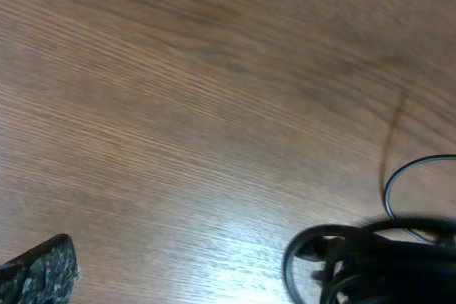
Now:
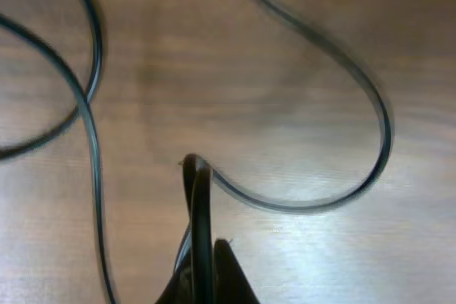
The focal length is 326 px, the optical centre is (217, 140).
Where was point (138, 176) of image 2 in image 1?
[103, 89]
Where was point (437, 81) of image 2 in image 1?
[356, 69]
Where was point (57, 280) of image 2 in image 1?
out of view
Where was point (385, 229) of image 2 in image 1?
[307, 201]
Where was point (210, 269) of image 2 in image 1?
on the gripper
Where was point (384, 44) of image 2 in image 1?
[320, 27]
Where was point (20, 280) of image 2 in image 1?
out of view
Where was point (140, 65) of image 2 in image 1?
out of view
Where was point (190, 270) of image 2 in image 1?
on the gripper
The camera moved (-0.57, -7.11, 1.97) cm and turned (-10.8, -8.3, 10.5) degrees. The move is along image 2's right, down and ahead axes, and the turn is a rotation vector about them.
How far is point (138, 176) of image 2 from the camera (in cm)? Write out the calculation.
Match in image 1: (103, 89)
Lens distortion: small
With the camera's turn undone = (103, 89) rotated by (10.8, 8.3, -10.5) degrees = (137, 45)
Shift in y = 45 - 176 = -131 px
Pixels from centre = 45 - 140 = -95 px
Depth = (focal length * move down - pixels from centre * move ahead) / shift = (326 * (-7.11) - (-95) * 1.97) / (-131) = (-2317.86 - (-187.15)) / (-131) = -2130.71 / (-131) = 16.3 cm
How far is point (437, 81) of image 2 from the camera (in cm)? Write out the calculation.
Match in image 1: (356, 69)
Lens distortion: small
With the camera's turn undone = (356, 69) rotated by (10.8, 8.3, -10.5) degrees = (404, -41)
Shift in y = -41 - 81 = -122 px
Pixels from centre = -41 - 140 = -181 px
Depth = (focal length * move down - pixels from centre * move ahead) / shift = (326 * (-7.11) - (-181) * 1.97) / (-122) = (-2317.86 - (-356.57)) / (-122) = -1961.29 / (-122) = 16.1 cm
